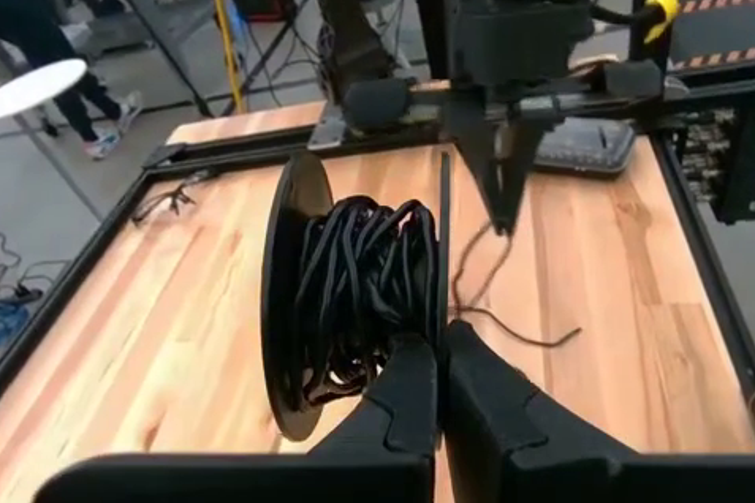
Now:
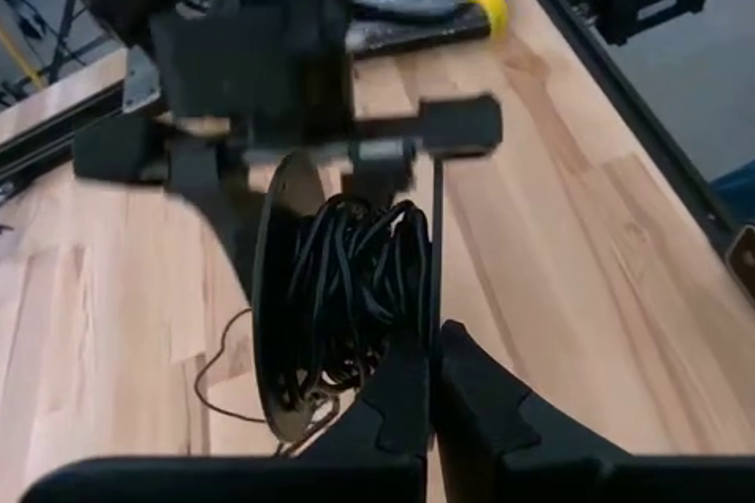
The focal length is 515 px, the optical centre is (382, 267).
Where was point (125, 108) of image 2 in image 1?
[310, 145]
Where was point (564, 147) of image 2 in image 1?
[644, 282]
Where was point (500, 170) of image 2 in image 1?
[587, 286]
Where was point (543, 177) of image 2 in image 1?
[620, 299]
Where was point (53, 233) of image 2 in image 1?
[221, 216]
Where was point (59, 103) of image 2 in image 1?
[258, 126]
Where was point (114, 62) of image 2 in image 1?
[310, 110]
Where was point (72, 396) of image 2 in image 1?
[198, 335]
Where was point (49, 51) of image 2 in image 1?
[240, 82]
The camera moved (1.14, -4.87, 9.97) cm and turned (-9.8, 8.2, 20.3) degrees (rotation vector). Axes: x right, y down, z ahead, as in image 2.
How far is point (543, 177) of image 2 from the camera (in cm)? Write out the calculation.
Match in image 1: (620, 299)
Lens distortion: small
With the camera's turn undone = (620, 299) rotated by (9.8, -8.2, -20.3) degrees = (521, 144)
Disparity in y = 144 − 177 = -33 px
Pixels from centre = 144 − 267 = -123 px
Depth = (focal length × move down − pixels from centre × move ahead) / disparity = (515 × (-4.87) − (-123) × 9.97) / (-33) = (-2508.05 − (-1226.31)) / (-33) = -1281.74 / (-33) = 38.8 cm
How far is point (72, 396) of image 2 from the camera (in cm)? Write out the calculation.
Match in image 1: (198, 335)
Lens distortion: small
With the camera's turn undone = (198, 335) rotated by (9.8, -8.2, -20.3) degrees = (138, 325)
Disparity in y = 325 − 396 = -71 px
Pixels from centre = 325 − 267 = 58 px
Depth = (focal length × move down − pixels from centre × move ahead) / disparity = (515 × (-4.87) − 58 × 9.97) / (-71) = (-2508.05 − 578.26) / (-71) = -3086.31 / (-71) = 43.5 cm
